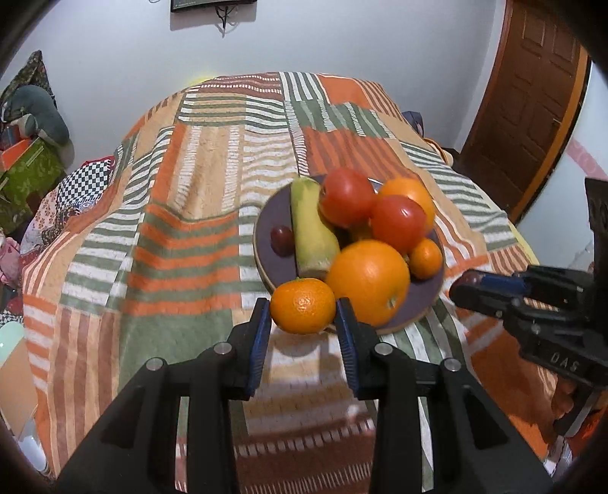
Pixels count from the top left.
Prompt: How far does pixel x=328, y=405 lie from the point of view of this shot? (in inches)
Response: Approximately 5.3 inches

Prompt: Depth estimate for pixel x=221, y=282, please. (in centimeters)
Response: Approximately 19.0 centimeters

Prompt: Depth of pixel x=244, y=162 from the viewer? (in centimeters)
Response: Approximately 31.5 centimeters

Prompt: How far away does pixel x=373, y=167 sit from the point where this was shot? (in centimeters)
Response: Approximately 33.0 centimeters

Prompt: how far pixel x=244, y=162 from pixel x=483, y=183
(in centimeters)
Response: Approximately 216.6 centimeters

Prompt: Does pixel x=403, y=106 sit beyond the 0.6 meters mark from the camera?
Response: Yes

